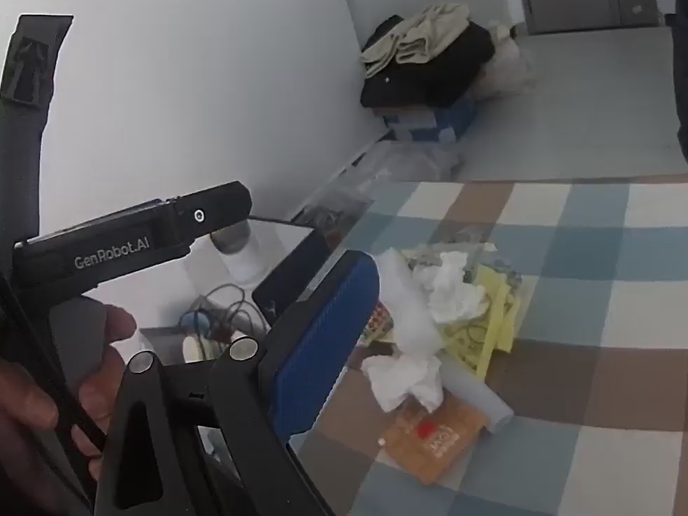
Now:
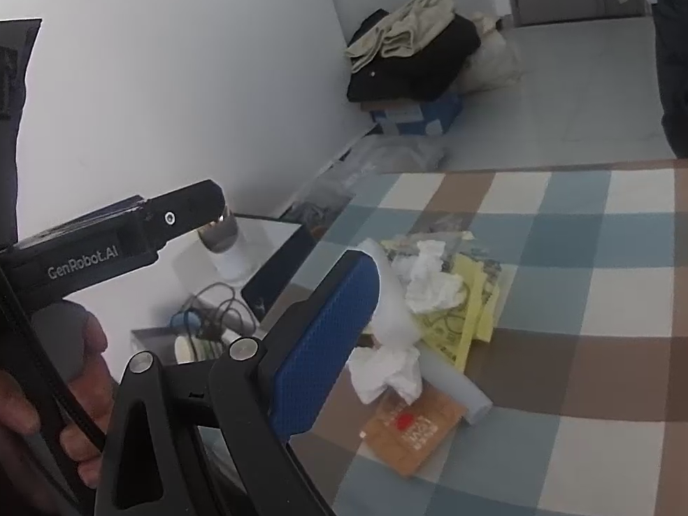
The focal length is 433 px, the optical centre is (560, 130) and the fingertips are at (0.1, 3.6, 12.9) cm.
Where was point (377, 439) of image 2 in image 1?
[397, 447]
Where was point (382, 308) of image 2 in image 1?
[402, 316]
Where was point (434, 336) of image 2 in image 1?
[456, 346]
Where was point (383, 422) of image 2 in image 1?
[404, 430]
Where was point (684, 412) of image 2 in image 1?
out of view
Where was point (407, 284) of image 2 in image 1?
[430, 293]
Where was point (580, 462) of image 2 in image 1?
[601, 471]
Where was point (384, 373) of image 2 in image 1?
[406, 381]
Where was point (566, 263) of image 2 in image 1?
[587, 276]
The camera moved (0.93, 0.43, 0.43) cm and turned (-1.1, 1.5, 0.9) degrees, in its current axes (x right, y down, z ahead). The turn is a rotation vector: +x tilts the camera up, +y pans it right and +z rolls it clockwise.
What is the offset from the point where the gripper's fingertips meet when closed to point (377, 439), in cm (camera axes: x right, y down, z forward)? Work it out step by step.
In image 1: (397, 447)
Lens distortion: too large to triangulate
Estimated depth ≈ 20.5 cm
Right of the camera ≈ -11.7 cm
Down from the camera ≈ 19.8 cm
Offset = (right, down, depth) - fingertips = (-11.7, 19.8, 20.5) - (0.1, 3.6, 12.9) = (-11.8, 16.2, 7.6) cm
Is that point where the fingertips would close? no
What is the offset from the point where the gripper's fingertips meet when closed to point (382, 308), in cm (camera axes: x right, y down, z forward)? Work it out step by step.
In image 1: (402, 316)
Lens distortion: too large to triangulate
Estimated depth ≈ 25.5 cm
Right of the camera ≈ -11.9 cm
Down from the camera ≈ 12.0 cm
Offset = (right, down, depth) - fingertips = (-11.9, 12.0, 25.5) - (0.1, 3.6, 12.9) = (-12.0, 8.4, 12.6) cm
Is that point where the fingertips would close? no
